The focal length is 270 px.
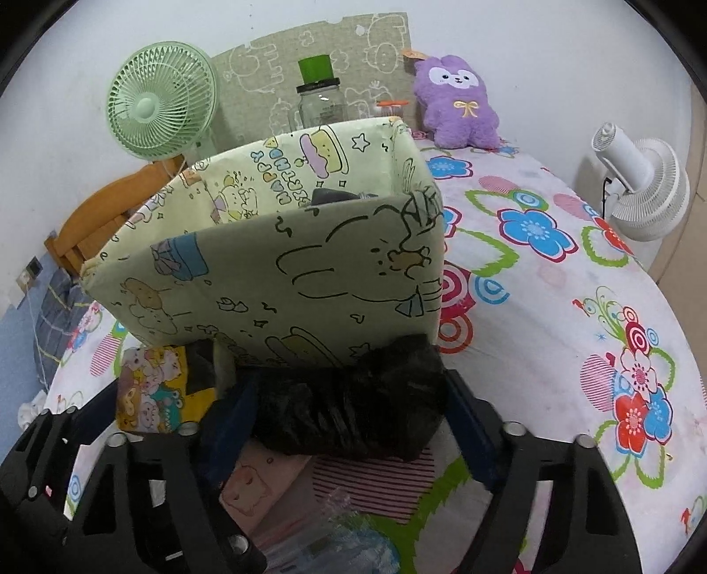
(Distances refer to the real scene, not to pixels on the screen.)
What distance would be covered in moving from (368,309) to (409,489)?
0.085m

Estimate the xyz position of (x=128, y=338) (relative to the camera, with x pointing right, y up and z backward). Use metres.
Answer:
(-0.228, -0.037, -0.208)

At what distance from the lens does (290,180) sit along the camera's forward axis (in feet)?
0.688

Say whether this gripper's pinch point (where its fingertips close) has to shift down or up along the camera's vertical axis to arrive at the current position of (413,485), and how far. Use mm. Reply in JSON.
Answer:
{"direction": "down", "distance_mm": 47}

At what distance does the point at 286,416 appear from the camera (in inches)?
4.16

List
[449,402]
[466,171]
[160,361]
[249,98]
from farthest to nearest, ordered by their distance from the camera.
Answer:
[249,98] → [466,171] → [160,361] → [449,402]

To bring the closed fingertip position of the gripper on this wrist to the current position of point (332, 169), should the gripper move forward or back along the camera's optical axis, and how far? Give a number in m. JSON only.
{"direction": "forward", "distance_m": 0.071}

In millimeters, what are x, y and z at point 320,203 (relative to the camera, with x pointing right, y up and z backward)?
(-21, 69, -179)

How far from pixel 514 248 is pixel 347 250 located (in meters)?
0.176

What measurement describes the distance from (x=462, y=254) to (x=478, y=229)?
4.2 cm

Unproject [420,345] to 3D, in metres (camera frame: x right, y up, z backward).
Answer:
(0.028, -0.018, -0.109)

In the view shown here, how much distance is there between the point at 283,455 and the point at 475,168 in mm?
378

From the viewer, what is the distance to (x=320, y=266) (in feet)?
0.294

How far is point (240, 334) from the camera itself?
0.126m

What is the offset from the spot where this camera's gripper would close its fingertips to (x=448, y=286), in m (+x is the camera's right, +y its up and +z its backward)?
(0.065, 0.048, -0.049)

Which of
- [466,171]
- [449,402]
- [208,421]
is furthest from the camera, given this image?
[466,171]

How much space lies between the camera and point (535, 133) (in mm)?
439

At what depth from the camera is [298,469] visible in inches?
4.30

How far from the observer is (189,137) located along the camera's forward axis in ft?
1.051

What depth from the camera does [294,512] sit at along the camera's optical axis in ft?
0.326

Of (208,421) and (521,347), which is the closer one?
(208,421)

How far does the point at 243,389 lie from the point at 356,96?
570 millimetres

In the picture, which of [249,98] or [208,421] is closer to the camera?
[208,421]

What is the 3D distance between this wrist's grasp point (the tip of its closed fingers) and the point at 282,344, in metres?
0.038

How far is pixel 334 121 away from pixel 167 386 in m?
0.423

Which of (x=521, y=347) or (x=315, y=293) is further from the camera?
(x=521, y=347)

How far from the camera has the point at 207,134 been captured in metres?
0.379
